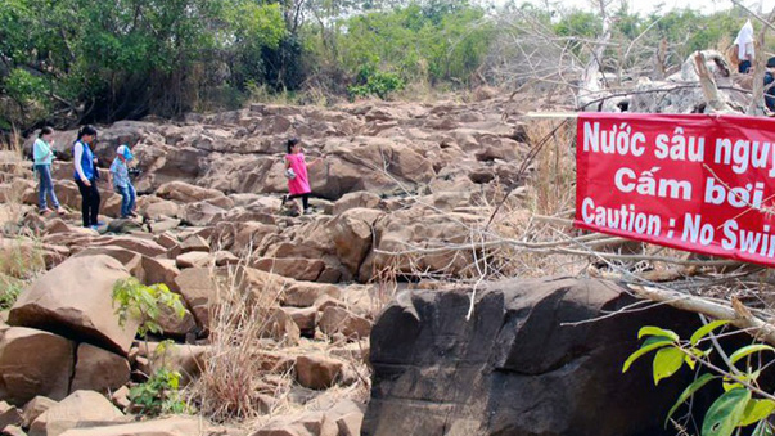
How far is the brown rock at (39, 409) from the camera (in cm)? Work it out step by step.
Edges: (23, 426), (55, 400)
Physical size: about 24.6 cm
Size in the image = sqrt((55 - 23)^2 + (426 - 400)^2) = 41 px
Focal length: about 920 px
Distance from the camera = focal length * physical size / size in the image = 920 * 24.6 / 41 = 552.0 cm
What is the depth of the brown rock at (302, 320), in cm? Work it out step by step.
Edges: (283, 310), (317, 310)
Physical size: about 25.2 cm
Size in the image = 317 - 283 = 34 px
Distance from the camera = focal length * physical size / size in the image = 920 * 25.2 / 34 = 681.9 cm
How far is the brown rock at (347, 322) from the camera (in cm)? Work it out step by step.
Edges: (318, 317), (371, 328)
Physical size: about 38.8 cm
Size in the image = sqrt((371 - 318)^2 + (328 - 317)^2) = 54 px
Distance from the camera = focal length * physical size / size in the image = 920 * 38.8 / 54 = 661.0 cm
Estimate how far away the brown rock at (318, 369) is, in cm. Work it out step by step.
Edges: (293, 372), (343, 372)
Physical size: about 31.6 cm
Size in the image = 343 - 293 = 50 px
Distance from the camera = focal length * physical size / size in the image = 920 * 31.6 / 50 = 581.4 cm
